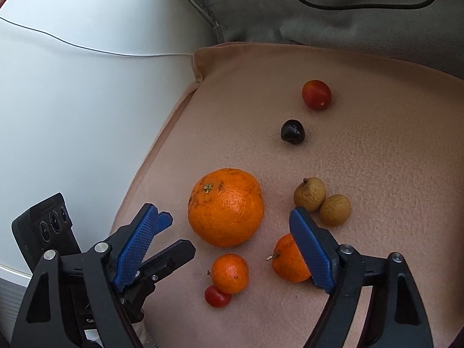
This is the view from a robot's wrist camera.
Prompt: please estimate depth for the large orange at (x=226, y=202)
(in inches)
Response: 6

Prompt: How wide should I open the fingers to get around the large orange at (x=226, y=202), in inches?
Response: 3

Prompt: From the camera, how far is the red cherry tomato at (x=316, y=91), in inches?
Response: 7

